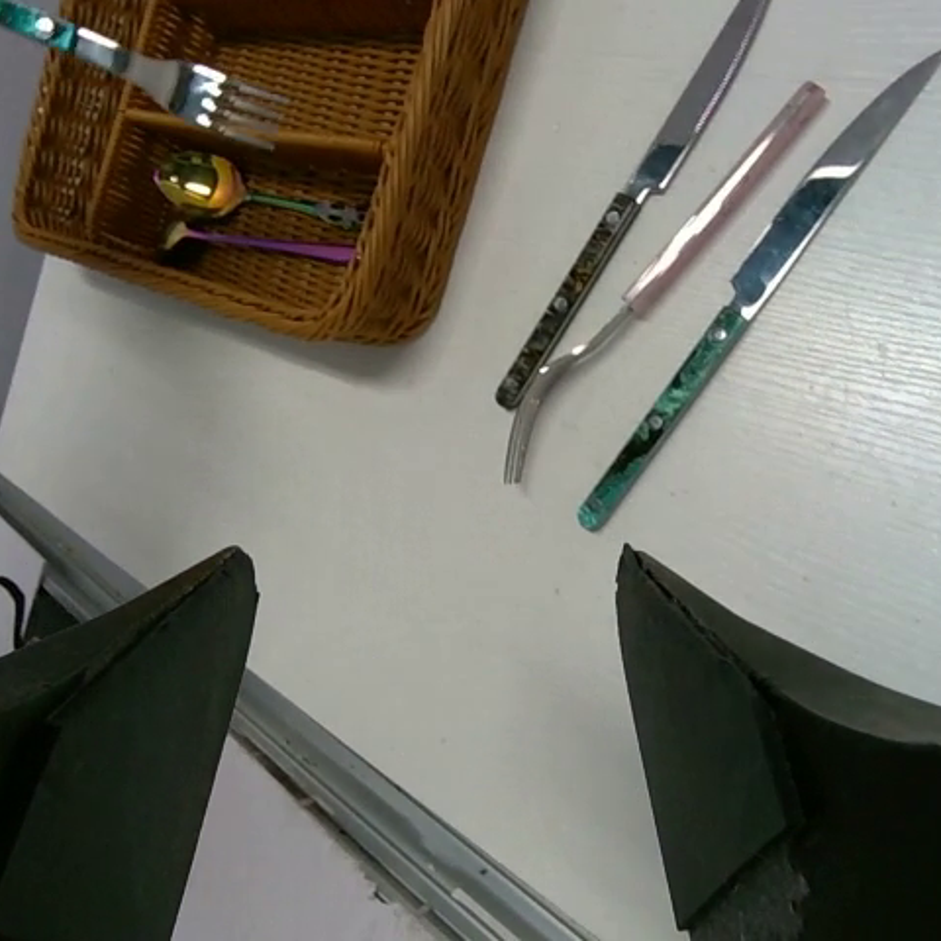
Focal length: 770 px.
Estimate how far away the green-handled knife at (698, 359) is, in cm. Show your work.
Real size ≈ 22.6 cm
Endpoints: (581, 520), (912, 67)
Size in pixels = √((912 - 581)² + (520 - 67)²) = 561 px
Depth = focal length × real size / size in pixels = 770 × 22.6 / 561 = 31.0 cm
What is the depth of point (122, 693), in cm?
9.2
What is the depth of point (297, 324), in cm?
39.3
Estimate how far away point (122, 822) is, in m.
0.093
